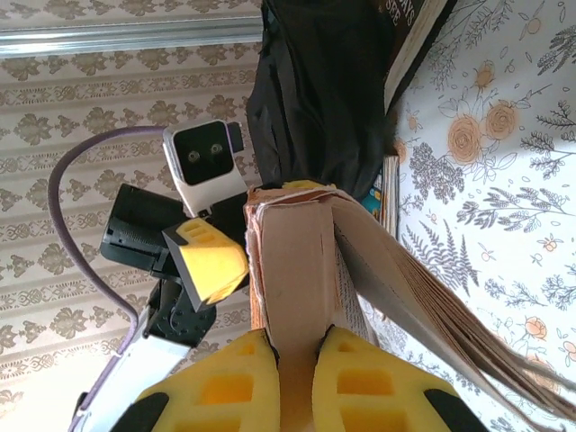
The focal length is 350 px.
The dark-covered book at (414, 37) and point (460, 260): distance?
212mm.

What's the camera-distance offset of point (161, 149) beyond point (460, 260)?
464mm.

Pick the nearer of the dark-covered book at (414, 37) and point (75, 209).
The dark-covered book at (414, 37).

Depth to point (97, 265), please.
762mm.

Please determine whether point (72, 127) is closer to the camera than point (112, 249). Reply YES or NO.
NO.

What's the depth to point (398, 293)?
108mm.

